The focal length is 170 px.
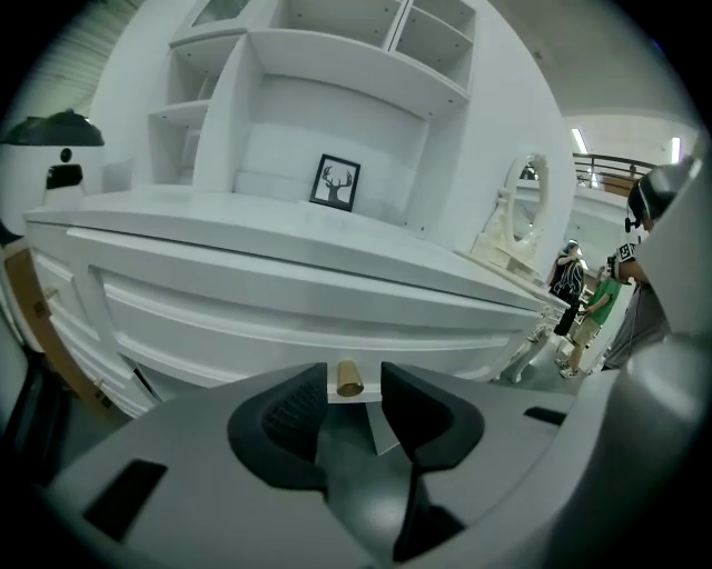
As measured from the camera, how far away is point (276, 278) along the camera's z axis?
90 millimetres

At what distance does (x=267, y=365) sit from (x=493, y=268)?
2.824 ft

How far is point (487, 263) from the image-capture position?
0.681 m

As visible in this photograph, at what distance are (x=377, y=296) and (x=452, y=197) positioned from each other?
547 millimetres

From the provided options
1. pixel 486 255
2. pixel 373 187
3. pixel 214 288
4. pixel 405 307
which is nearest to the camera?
pixel 214 288

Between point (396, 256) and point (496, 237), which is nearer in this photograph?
point (396, 256)

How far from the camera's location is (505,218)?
780 millimetres

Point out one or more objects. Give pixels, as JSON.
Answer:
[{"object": "small brass knob", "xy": [349, 378]}]

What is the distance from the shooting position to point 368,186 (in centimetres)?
63.1

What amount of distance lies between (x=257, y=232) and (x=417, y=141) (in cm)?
83.1

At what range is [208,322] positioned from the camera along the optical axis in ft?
0.315

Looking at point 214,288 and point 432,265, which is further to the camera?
point 432,265

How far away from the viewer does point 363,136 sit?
543 millimetres

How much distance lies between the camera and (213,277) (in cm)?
8.2

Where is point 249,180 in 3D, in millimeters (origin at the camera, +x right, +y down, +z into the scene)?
(-404, -391, 523)

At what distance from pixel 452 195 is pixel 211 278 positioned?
0.617 metres

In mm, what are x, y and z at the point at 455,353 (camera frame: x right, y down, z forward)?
(95, 68, 140)

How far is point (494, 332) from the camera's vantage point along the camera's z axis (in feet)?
0.567
